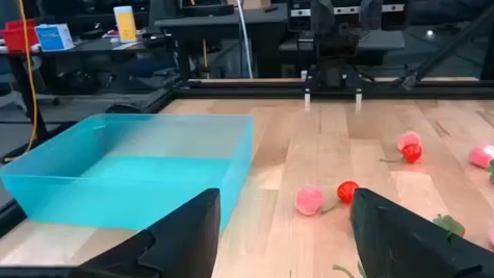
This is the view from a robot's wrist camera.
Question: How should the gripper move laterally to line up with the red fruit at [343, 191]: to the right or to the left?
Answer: right

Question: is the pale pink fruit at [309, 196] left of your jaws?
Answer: no

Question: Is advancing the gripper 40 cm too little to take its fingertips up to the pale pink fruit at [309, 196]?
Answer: no

